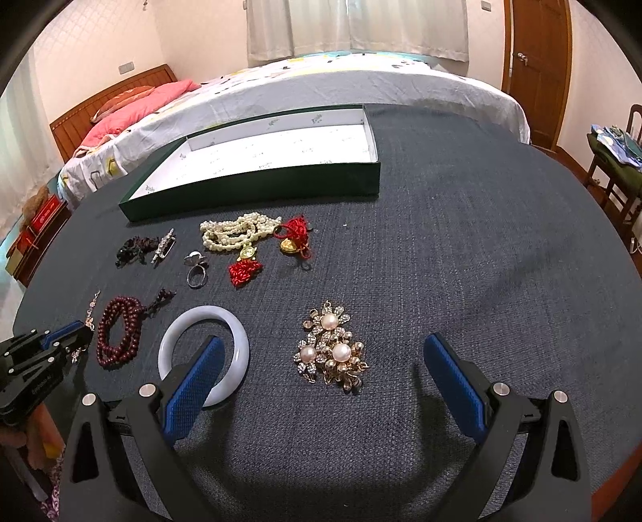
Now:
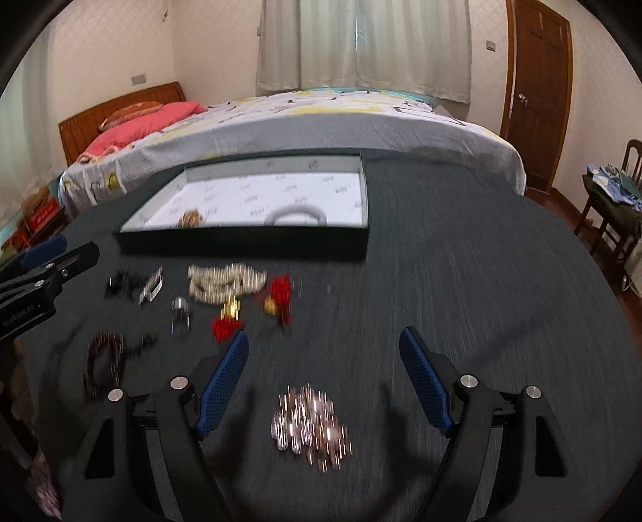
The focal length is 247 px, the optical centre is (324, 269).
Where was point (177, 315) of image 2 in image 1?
[193, 267]
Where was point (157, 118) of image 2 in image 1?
[151, 101]
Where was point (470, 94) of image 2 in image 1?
[468, 52]
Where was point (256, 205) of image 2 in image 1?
[263, 160]
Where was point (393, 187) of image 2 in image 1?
[398, 135]
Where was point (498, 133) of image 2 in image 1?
[499, 88]
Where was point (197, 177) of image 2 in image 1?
[200, 144]
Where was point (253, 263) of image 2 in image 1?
[266, 211]
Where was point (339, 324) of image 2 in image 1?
[358, 256]
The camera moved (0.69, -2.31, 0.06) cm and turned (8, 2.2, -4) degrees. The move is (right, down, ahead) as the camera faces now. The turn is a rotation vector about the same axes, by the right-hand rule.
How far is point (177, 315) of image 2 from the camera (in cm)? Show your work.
Match in image 1: (193, 267)
Lens distortion: too large to triangulate
Estimated depth ≈ 18.3 cm
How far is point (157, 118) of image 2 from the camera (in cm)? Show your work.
Match in image 1: (151, 101)
Lens distortion: too large to triangulate
Estimated depth ≈ 101.1 cm
